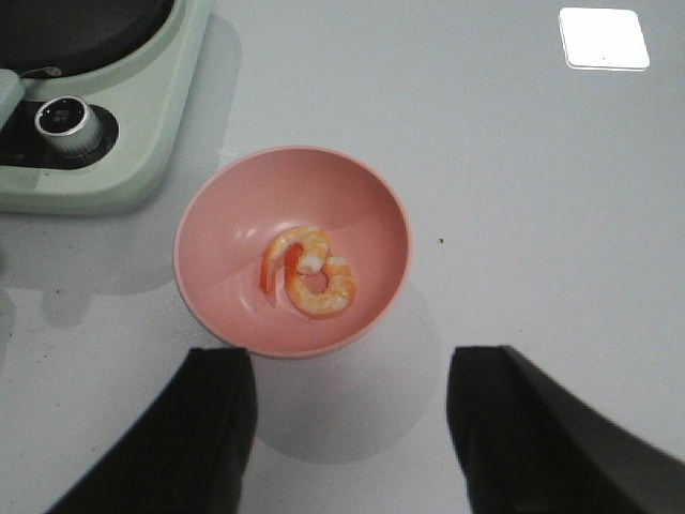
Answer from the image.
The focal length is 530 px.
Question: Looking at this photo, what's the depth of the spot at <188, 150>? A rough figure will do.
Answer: 40cm

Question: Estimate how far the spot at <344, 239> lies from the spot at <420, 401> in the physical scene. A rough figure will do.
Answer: 11cm

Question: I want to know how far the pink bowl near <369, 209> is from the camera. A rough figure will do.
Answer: 33cm

